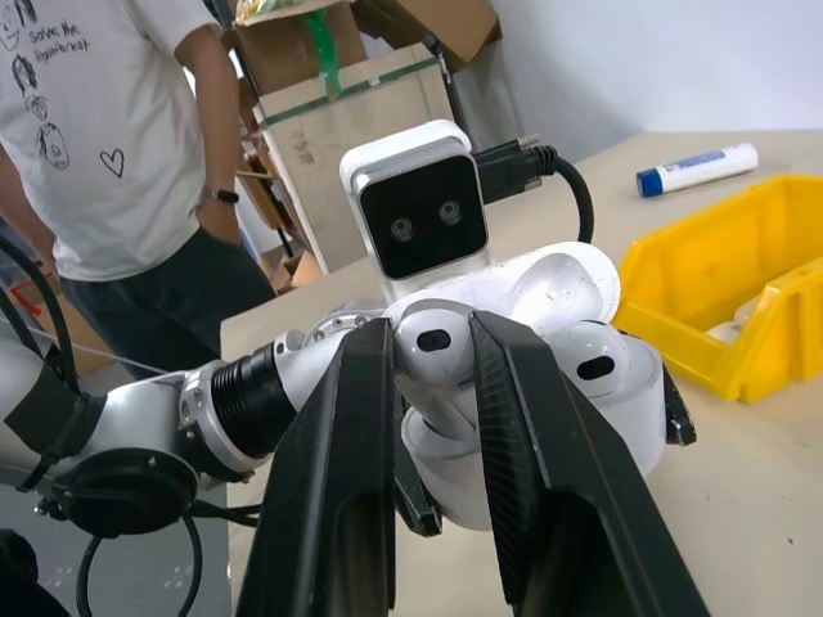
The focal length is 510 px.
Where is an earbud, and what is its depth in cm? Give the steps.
Pixel: (589, 350)
Endpoints: (575, 324), (614, 391)
Apparent span = sqrt((614 - 575)^2 + (391 - 324)^2) = 78 px
Physical span ≈ 1.8 cm
Depth = focal length * physical span / apparent span = 510 * 1.8 / 78 = 11.8 cm
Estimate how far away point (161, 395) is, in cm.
27.0
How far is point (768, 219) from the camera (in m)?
0.384
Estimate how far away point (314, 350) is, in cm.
25.5
